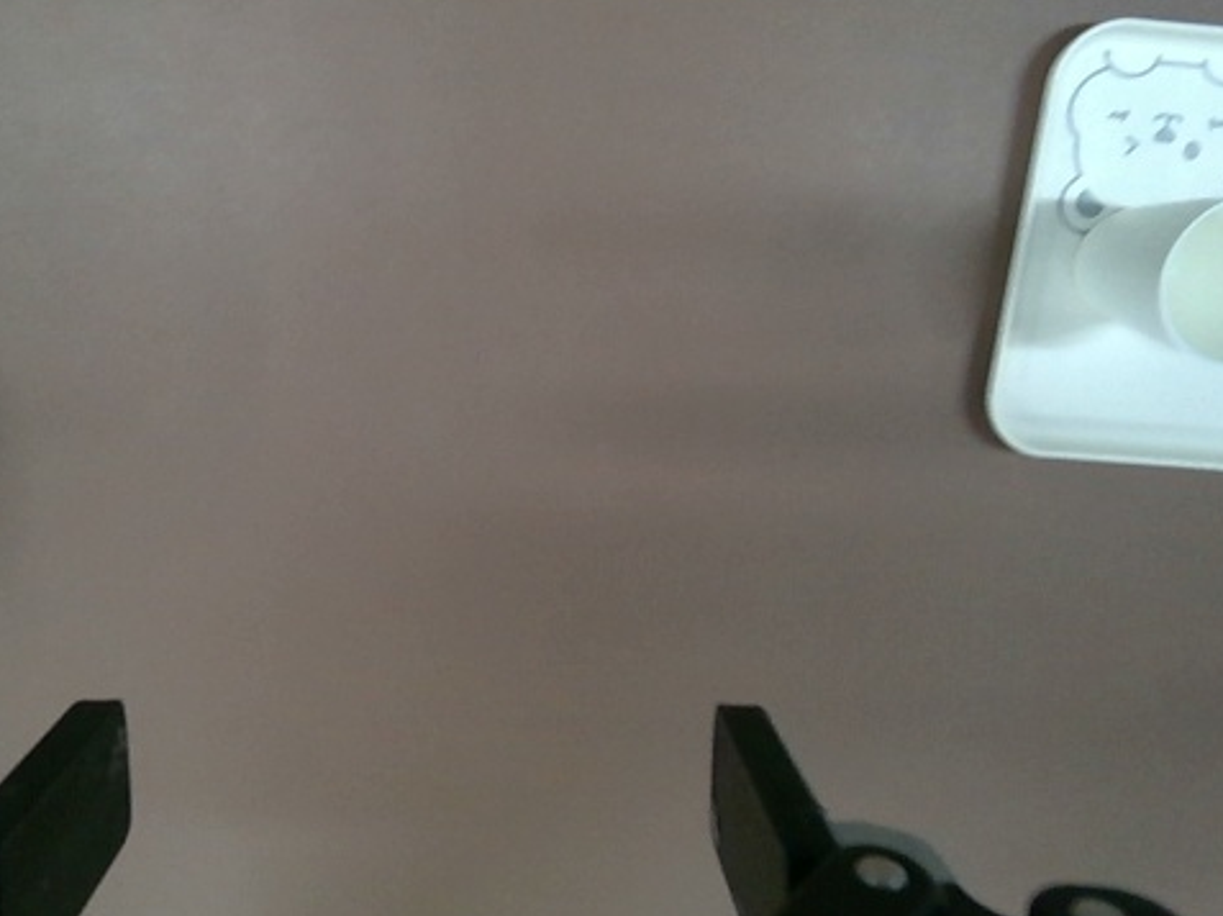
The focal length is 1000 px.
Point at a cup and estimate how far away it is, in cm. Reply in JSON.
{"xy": [1196, 275], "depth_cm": 43.9}
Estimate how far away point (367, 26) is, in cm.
48.6
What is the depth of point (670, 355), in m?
0.522
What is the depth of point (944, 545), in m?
0.545
